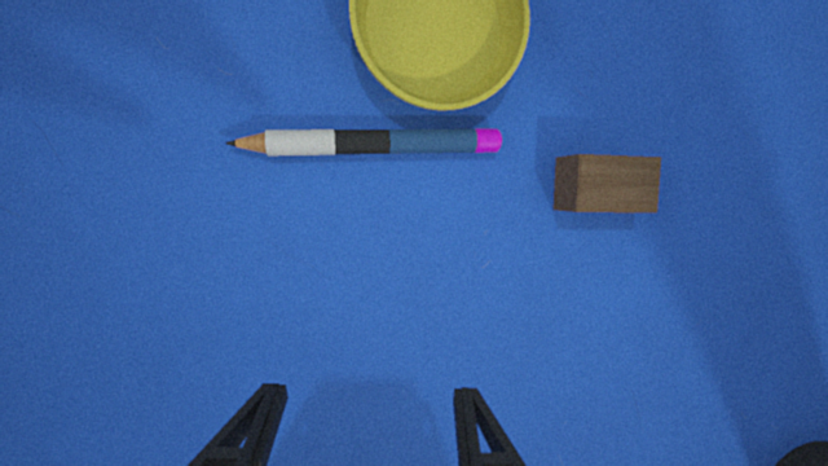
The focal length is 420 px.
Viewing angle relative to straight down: 13°
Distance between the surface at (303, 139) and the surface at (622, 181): 15.5 cm
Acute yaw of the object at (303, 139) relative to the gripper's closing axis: 3°
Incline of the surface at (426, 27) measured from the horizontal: 0°
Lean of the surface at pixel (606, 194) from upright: 90°
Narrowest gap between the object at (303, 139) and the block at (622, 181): 3.5 cm
